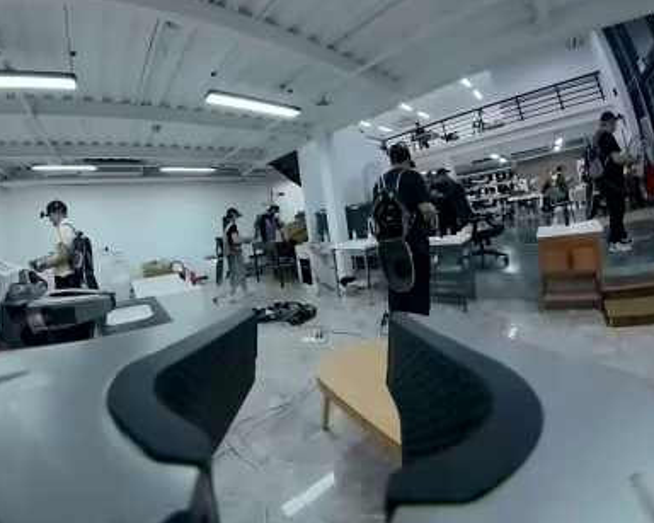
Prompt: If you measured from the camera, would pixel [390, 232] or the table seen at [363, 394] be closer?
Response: The table seen at [363, 394]

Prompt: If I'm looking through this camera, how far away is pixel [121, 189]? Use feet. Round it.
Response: 15 ft

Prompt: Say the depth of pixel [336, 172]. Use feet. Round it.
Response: 14 ft

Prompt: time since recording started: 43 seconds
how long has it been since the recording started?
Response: it's been 43 seconds since the recording started.

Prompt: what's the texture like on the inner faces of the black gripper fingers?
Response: a bumpy, grid-like texture

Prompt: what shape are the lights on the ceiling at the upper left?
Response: they're long, thin rectangles.

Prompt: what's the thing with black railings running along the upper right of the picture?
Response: it's a raised balcony or mezzanine level.

